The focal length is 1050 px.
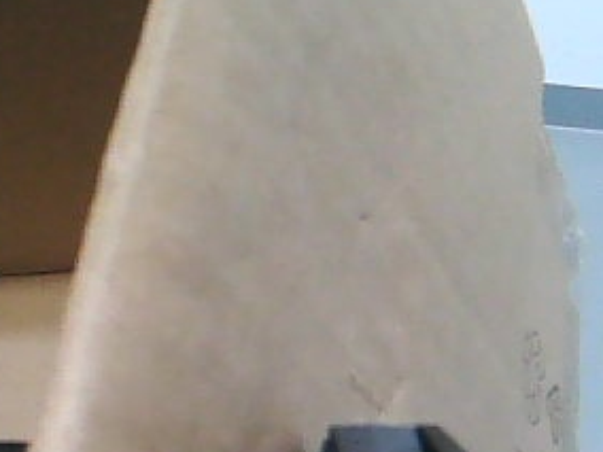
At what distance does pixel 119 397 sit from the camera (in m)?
0.086

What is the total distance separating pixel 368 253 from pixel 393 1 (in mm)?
35

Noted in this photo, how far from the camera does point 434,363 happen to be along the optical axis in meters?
0.162

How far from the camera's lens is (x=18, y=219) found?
355 mm

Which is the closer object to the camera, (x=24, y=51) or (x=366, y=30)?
(x=366, y=30)

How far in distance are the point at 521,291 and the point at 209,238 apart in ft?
0.411

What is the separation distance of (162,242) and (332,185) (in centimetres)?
3.7

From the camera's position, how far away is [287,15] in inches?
4.60

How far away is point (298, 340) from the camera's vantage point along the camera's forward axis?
0.117 metres

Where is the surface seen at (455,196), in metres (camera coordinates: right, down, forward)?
(0.025, -0.005, 0.175)

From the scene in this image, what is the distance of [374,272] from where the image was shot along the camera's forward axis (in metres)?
0.141

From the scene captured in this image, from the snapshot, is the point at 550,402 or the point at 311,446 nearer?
the point at 311,446

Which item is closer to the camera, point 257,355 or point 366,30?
point 257,355

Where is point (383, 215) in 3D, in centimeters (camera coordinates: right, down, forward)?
(1.1, -0.1, 14.4)

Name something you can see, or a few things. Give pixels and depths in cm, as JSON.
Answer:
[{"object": "box", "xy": [321, 119], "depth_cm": 12.4}]

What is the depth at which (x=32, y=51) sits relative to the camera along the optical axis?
27.9 cm

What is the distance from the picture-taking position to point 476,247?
185 millimetres

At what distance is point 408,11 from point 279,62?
44 mm
